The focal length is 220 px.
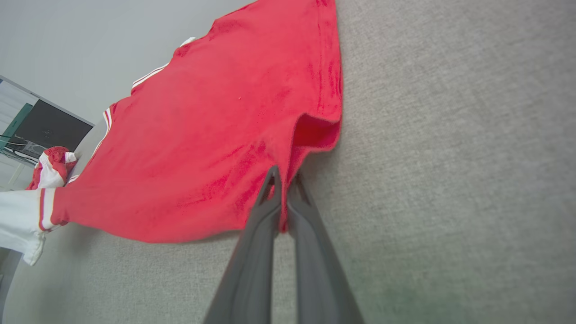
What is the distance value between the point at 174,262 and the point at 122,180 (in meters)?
0.13

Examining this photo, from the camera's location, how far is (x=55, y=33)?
645 millimetres

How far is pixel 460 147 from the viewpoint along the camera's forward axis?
0.10 m

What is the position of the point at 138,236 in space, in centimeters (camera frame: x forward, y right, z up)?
(18.2, -12.5, -6.6)

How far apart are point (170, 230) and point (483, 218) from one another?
190 mm

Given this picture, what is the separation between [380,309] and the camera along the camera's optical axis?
0.309 feet

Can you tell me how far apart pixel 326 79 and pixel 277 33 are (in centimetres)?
9.5

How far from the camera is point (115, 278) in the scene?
19.6cm

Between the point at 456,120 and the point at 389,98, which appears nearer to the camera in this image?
the point at 456,120

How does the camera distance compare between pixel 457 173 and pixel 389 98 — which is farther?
pixel 389 98

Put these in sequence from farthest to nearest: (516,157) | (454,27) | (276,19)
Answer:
(276,19)
(454,27)
(516,157)

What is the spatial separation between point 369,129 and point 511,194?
0.222 ft

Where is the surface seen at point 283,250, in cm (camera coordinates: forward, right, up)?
(12.1, -0.2, -5.1)

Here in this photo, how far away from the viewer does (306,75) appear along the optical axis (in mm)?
167

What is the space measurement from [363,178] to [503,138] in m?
0.06

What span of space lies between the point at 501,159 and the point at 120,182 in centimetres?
31.1

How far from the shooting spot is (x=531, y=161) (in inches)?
3.38

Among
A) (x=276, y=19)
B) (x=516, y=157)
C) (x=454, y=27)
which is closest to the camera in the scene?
(x=516, y=157)

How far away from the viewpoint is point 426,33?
13.3cm

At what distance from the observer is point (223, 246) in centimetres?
14.6

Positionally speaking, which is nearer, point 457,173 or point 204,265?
point 457,173

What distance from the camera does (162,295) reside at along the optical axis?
0.16m

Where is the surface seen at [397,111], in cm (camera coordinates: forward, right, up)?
(12.3, 6.1, 2.6)
